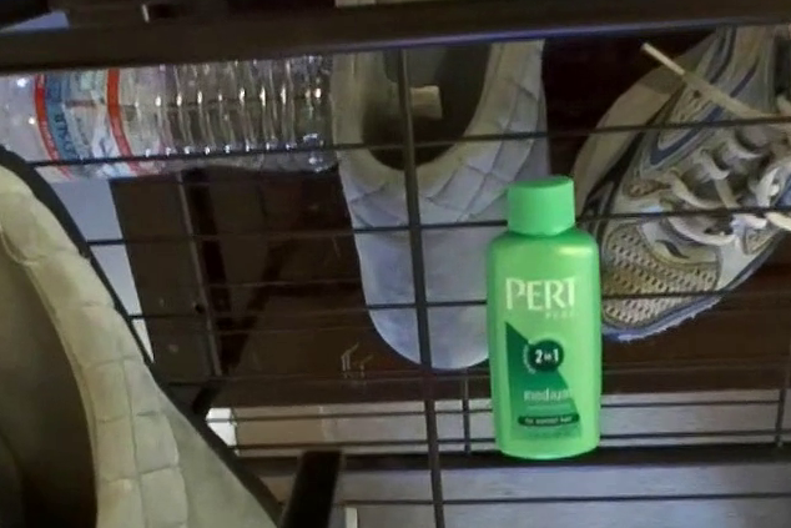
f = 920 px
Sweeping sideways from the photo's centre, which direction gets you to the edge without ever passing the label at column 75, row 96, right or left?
Right.
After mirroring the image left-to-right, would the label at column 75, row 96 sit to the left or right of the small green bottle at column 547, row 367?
Right.
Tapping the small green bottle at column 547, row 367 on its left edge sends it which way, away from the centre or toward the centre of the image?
Away from the centre.
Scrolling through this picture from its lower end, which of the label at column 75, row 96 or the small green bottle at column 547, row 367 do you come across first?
The small green bottle.
